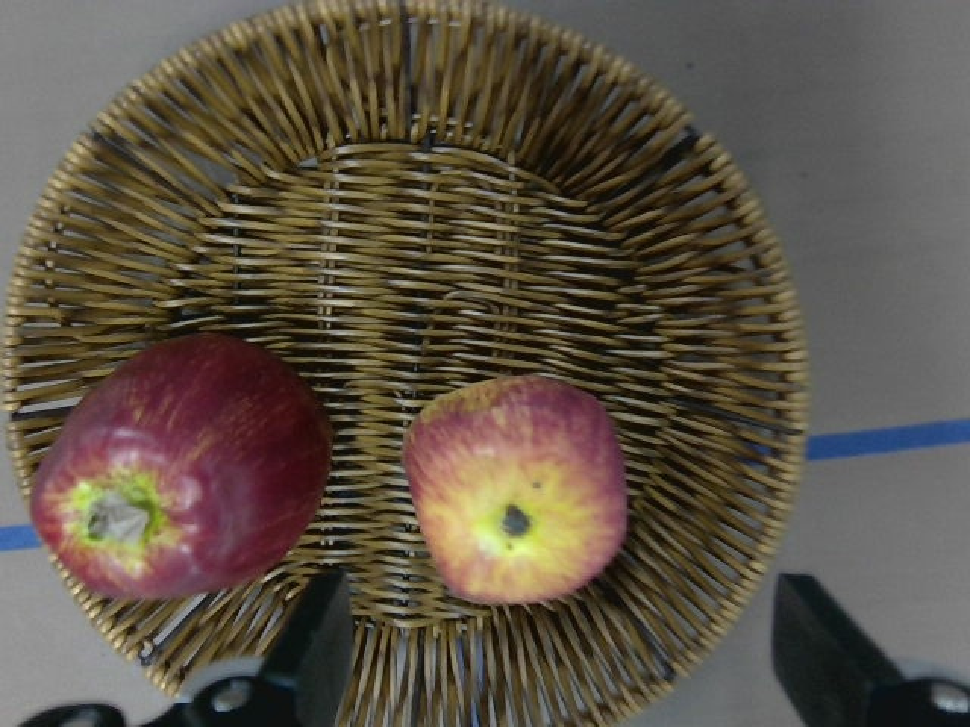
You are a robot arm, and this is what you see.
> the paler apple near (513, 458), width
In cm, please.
~6.1 cm.
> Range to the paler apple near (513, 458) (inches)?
~7.6 in.
